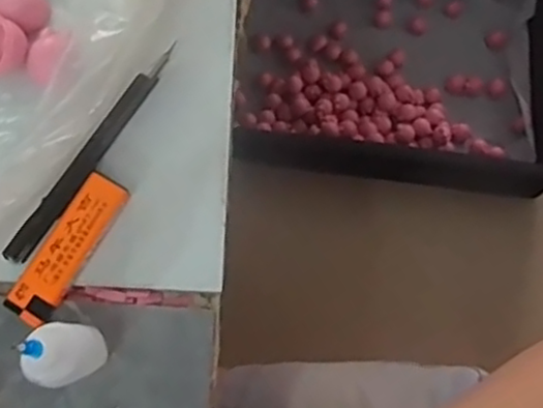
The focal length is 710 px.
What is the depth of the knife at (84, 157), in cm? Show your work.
Edge pixels: (176, 43), (11, 260)
Actual span across the view ≈ 14.3 cm
Span in the image = √((176 - 11)² + (260 - 43)²) = 273 px
Depth = focal length · actual span / span in the image = 710 · 14.3 / 273 = 37.2 cm
